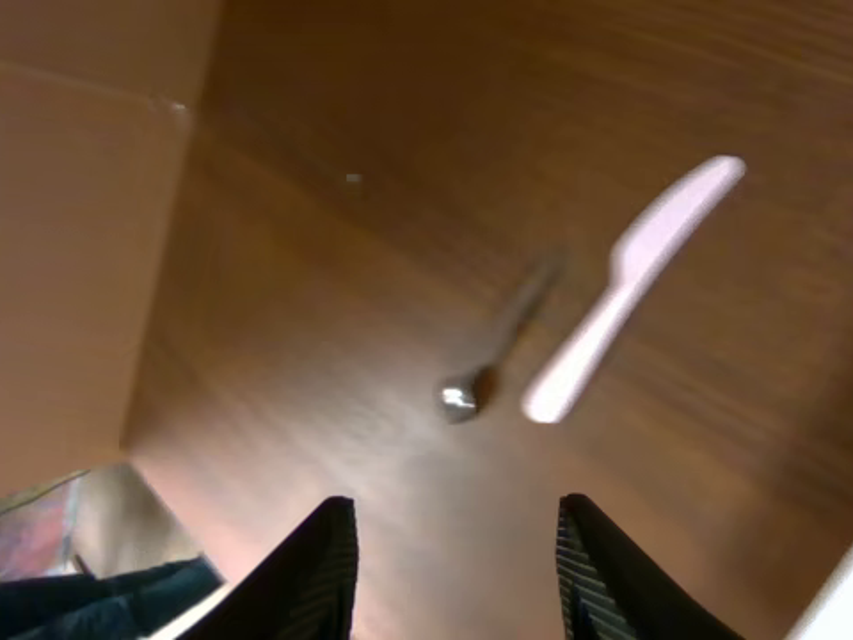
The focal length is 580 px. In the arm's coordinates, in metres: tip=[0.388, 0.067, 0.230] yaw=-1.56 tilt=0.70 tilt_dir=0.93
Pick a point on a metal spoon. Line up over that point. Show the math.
Metal spoon: pixel (466, 390)
Going straight down, the gripper lands at: (717, 372)
Offset right in the image ≈ -0.149 m
Offset up in the image ≈ -0.024 m
Image right, in the arm's axes = (cos(yaw), sin(yaw)) = (cos(-1.56), sin(-1.56)) = (0.011, -1.000)
Image up, in the arm's axes = (-sin(yaw), cos(yaw)) = (1.000, 0.011)
Move = offset right × image right + offset up × image up = -0.149 × (0.011, -1.000) + (-0.024) × (1.000, 0.011) = (-0.026, 0.149) m
Target = tip + move = (0.388, 0.067) + (-0.026, 0.149) = (0.362, 0.216) m
Distance to move = √((-0.026)² + 0.149²) = 0.151 m
Already lined up (within 0.02 m)? 0.151 ≥ 0.02, so no
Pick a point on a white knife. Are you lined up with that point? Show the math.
White knife: pixel (647, 246)
Going straight down, the gripper lands at: (717, 372)
Offset right in the image ≈ -0.036 m
Offset up in the image ≈ 0.064 m
Image right, in the arm's axes = (cos(yaw), sin(yaw)) = (cos(-1.56), sin(-1.56)) = (0.011, -1.000)
Image up, in the arm's axes = (-sin(yaw), cos(yaw)) = (1.000, 0.011)
Move = offset right × image right + offset up × image up = -0.036 × (0.011, -1.000) + 0.064 × (1.000, 0.011) = (0.064, 0.037) m
Target = tip + move = (0.388, 0.067) + (0.064, 0.037) = (0.452, 0.104) m
Distance to move = √(0.064² + 0.037²) = 0.074 m
Lined up (within 0.02 m)? 0.074 ≥ 0.02, so no
